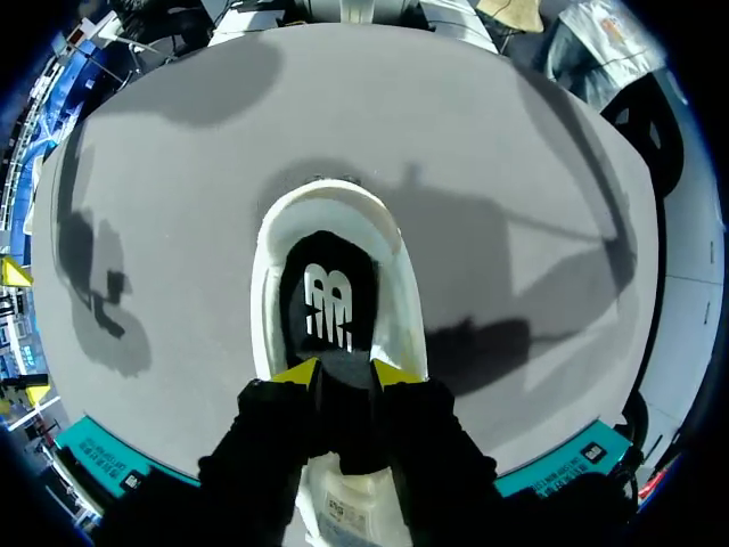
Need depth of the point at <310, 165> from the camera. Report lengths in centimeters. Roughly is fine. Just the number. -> 18
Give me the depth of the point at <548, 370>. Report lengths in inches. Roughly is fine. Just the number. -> 8
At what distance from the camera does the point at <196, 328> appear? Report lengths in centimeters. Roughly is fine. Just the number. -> 18
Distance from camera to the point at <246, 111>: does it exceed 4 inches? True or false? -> true
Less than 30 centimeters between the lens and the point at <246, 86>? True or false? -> true
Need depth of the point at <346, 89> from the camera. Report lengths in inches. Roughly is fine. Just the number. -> 7
